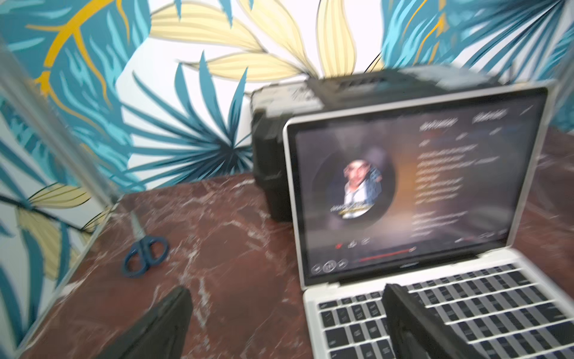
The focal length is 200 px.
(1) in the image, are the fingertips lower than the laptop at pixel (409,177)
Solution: Yep
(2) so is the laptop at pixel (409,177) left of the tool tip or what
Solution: Nope
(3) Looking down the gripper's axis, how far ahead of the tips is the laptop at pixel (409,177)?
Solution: About 14.9 cm
